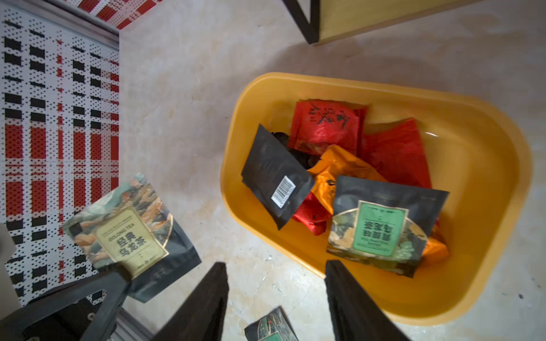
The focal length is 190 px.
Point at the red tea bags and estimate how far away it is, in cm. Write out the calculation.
Location: (324, 127)
Opposite edges: (292, 122), (361, 133)
Span in the image = √((361 - 292)² + (133 - 122)²) = 70 px
Real span ≈ 8.3 cm
Distance from the camera = focal length × real span / span in the image = 190 × 8.3 / 70 = 22.5 cm
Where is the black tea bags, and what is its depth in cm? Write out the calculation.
Location: (275, 174)
Opposite edges: (249, 152), (299, 207)
Span in the image = √((299 - 249)² + (207 - 152)²) = 74 px
Real span ≈ 9.2 cm
Distance from the camera = focal length × real span / span in the image = 190 × 9.2 / 74 = 23.6 cm
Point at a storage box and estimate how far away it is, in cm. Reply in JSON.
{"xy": [486, 165], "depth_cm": 15.9}
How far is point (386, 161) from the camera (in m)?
0.187
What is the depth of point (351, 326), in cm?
6.8
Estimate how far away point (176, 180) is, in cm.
39.7
